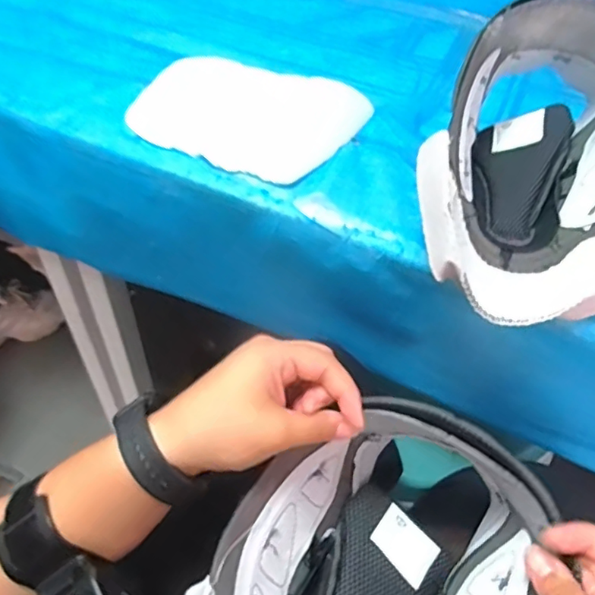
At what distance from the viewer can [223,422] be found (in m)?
0.309

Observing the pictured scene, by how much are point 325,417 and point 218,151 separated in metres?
0.315

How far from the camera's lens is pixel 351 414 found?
32.2cm

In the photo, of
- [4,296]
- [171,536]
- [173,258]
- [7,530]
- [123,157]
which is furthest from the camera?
[4,296]

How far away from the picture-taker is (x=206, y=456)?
0.310 meters

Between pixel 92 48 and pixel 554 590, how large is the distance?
2.296 ft

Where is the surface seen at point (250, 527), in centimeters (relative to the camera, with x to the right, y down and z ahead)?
(-2.8, 13.7, 32.8)

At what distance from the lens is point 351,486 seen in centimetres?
40.6

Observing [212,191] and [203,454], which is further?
[212,191]

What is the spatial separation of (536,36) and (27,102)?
1.659 ft

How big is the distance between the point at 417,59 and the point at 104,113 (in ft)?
1.293

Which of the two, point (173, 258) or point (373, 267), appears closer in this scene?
point (373, 267)

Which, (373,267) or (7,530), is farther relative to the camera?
(373,267)

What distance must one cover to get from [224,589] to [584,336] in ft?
1.032

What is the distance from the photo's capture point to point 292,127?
1.905ft

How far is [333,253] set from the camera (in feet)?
1.569

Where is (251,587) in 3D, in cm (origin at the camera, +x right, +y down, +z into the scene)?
(-2.7, 16.8, 31.8)

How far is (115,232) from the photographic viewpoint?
0.630m

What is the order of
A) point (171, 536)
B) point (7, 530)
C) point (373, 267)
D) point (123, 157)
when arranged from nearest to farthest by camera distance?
point (7, 530) → point (171, 536) → point (373, 267) → point (123, 157)

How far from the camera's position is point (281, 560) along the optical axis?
34.4cm

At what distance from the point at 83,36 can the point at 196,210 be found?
33.1cm

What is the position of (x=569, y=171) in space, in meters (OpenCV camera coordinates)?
(0.235, -0.109, 0.476)

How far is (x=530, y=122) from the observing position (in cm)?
50.4
